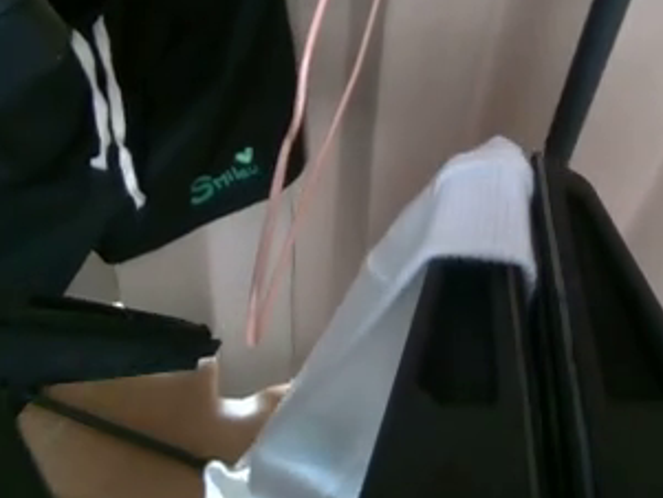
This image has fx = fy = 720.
Where along the depth axis is point (x=503, y=38), counting from the camera?
Options: 47.5 cm | 19.7 cm | 73.7 cm | 30.5 cm
73.7 cm

Check whether point (x=496, y=95) lies at a greater depth than point (x=31, y=258).
Options: No | Yes
Yes

How far does point (x=397, y=446) lie from the point of view of this shot?
Options: 5.4 cm | 3.6 cm | 2.4 cm | 8.0 cm
8.0 cm

Work out how far point (x=575, y=29) is from the camera's viewpoint.
Options: 108.1 cm | 310.2 cm | 183.1 cm | 63.8 cm
63.8 cm

Checking: how far is point (x=327, y=276) from my camera right now?
Options: 78.4 cm | 115.6 cm
115.6 cm

Give me the range from the camera to point (x=661, y=404).
Options: 5.6 cm | 4.0 cm | 8.0 cm | 2.8 cm
8.0 cm

What is the distance between point (x=327, y=276) and point (x=503, y=38), measured point to point?
Options: 52.8 cm | 33.8 cm
52.8 cm

